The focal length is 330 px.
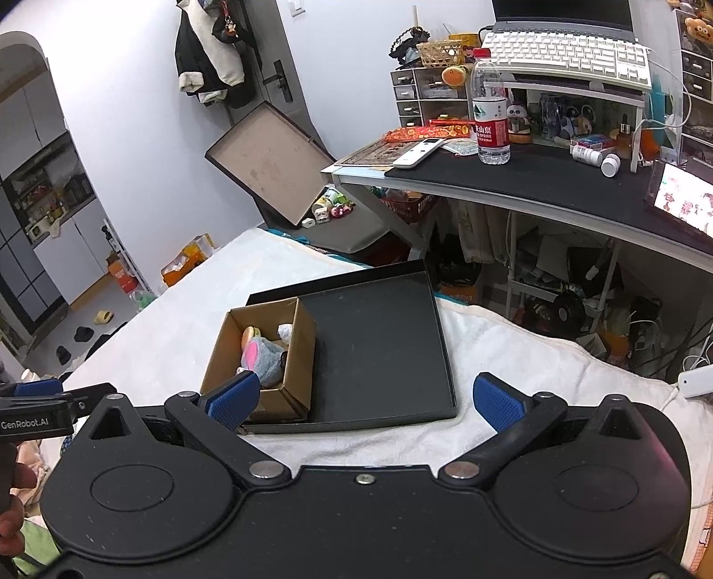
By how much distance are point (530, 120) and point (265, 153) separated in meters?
0.88

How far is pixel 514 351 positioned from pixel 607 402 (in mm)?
467

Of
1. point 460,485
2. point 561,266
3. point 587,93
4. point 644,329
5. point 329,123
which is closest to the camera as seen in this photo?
point 460,485

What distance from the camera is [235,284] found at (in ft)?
2.88

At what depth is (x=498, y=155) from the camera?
1.742 feet

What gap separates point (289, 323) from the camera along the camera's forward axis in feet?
2.03

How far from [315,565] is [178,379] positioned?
2.434ft

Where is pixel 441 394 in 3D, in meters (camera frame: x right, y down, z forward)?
(0.118, 0.155, 0.489)

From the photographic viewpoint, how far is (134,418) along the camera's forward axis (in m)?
0.07

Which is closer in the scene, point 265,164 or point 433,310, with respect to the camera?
point 433,310

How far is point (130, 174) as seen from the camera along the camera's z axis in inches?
54.98

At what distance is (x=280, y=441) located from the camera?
18.84 inches

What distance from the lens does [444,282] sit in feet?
3.40

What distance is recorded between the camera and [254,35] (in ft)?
3.71

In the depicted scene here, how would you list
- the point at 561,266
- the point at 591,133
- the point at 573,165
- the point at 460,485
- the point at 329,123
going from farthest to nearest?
the point at 329,123
the point at 561,266
the point at 591,133
the point at 573,165
the point at 460,485

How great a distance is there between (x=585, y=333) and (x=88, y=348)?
2616mm

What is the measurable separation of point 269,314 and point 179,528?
0.59 meters

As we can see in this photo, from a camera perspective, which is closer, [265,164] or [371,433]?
[371,433]

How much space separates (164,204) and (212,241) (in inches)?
15.08

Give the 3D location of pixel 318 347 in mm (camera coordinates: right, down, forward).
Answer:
(-89, 101, 620)

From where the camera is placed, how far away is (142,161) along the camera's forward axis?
1.42 meters

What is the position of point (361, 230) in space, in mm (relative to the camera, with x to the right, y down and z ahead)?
(-13, -194, 992)

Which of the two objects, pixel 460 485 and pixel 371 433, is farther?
pixel 371 433
